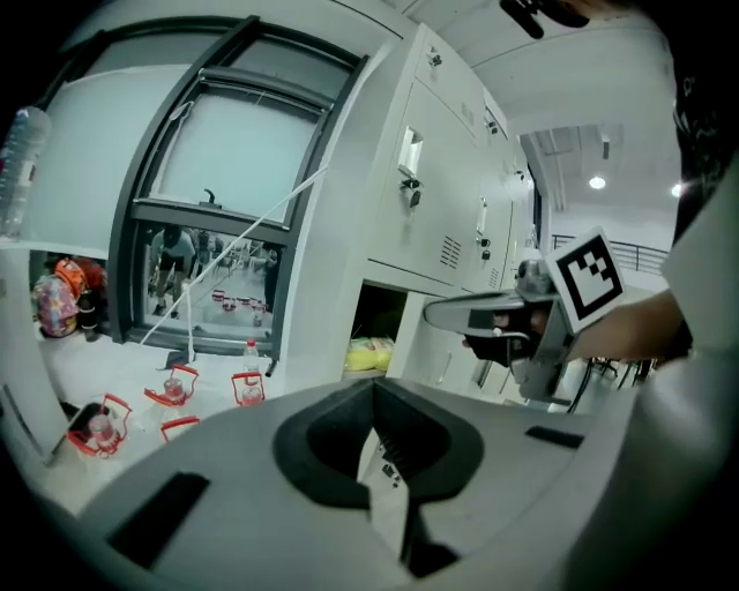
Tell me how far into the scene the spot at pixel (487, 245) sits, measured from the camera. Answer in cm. Approximately 40.4 cm.
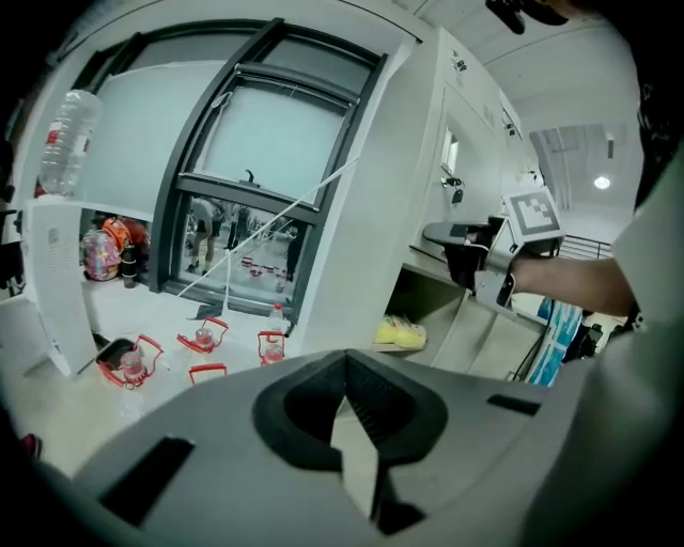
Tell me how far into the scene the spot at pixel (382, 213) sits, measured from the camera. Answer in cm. Approximately 31.4 cm.
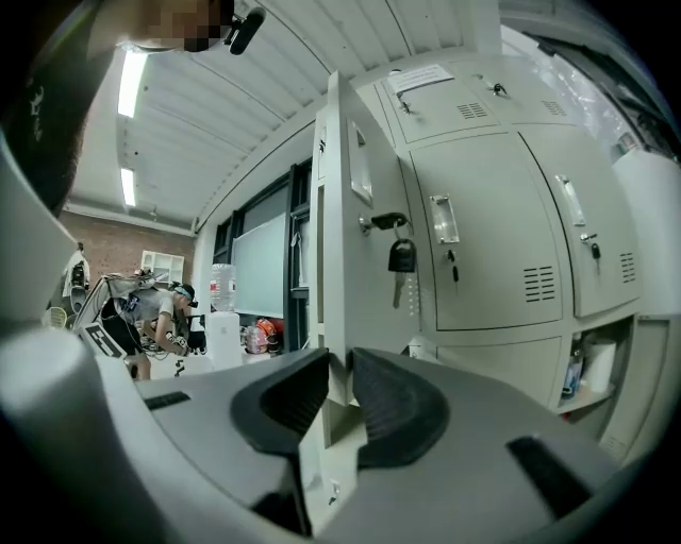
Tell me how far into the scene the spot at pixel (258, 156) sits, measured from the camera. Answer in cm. Approximately 166.9 cm.
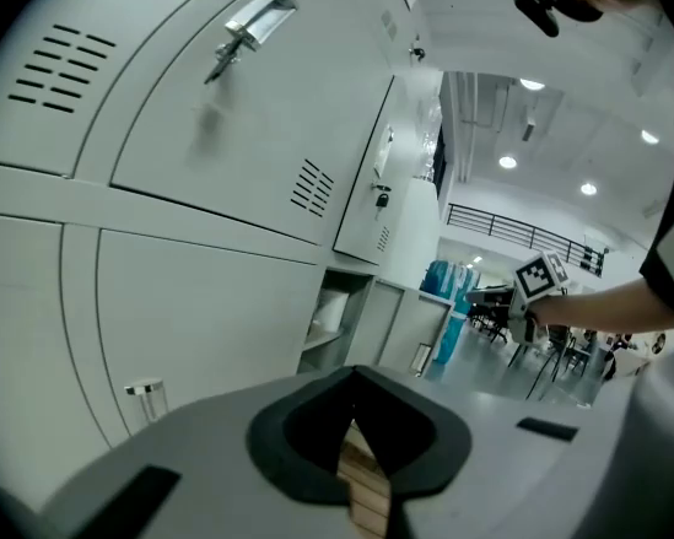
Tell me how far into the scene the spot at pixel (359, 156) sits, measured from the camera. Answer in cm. Approximately 30.0 cm.
